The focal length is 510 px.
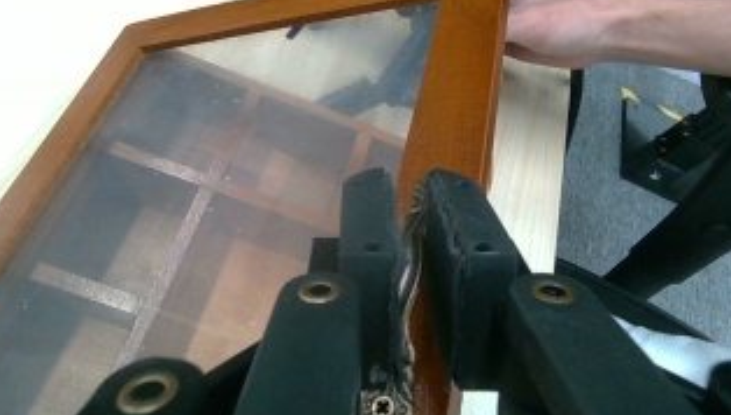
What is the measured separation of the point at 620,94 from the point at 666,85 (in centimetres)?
23.9

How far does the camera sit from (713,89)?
1.131 feet

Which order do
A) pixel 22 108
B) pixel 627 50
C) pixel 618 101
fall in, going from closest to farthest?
pixel 22 108, pixel 627 50, pixel 618 101

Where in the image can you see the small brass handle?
(401, 285)

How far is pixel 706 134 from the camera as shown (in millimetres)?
1377

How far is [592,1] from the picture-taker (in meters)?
0.314

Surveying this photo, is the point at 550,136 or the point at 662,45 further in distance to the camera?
the point at 550,136

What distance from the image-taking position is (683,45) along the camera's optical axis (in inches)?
12.66

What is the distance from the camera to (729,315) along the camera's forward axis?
4.477 feet

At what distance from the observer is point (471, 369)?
0.275 ft

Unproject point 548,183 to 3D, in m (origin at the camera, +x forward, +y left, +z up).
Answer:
(0.385, -0.138, 0.019)

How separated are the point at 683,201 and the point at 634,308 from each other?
0.121 meters

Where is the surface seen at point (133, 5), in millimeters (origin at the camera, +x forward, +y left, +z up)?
(342, 162, 141)

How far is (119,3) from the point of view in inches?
13.38

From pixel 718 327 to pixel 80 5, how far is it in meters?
1.564

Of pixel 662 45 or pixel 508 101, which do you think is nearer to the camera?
pixel 662 45

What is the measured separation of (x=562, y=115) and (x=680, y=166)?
1.314m

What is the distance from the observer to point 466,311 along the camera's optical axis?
0.080m
